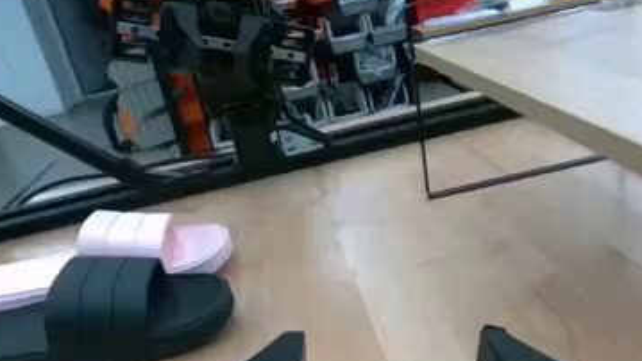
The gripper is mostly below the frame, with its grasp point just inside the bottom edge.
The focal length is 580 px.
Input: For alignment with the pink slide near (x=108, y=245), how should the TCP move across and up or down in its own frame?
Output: Left: 19.9 cm / down: 10.6 cm
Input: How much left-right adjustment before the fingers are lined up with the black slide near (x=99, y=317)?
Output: Left: 16.9 cm
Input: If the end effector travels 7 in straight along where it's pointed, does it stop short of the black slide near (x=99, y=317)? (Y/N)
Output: Y
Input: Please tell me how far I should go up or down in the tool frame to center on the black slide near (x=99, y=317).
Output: Down: 11.9 cm
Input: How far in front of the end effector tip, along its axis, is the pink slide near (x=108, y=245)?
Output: 35.6 cm
